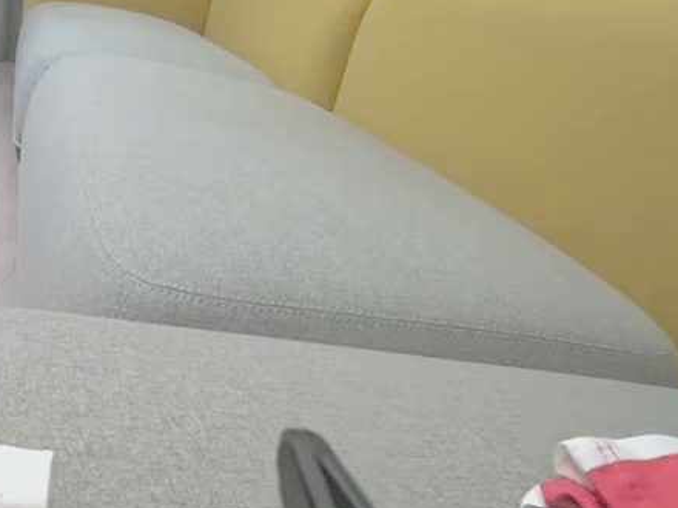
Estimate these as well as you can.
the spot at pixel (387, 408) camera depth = 34.8 centimeters
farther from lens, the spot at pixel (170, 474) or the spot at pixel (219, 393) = The spot at pixel (219, 393)
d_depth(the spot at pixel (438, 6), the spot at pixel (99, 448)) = 116.2 centimeters
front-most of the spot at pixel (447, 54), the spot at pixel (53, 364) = The spot at pixel (53, 364)
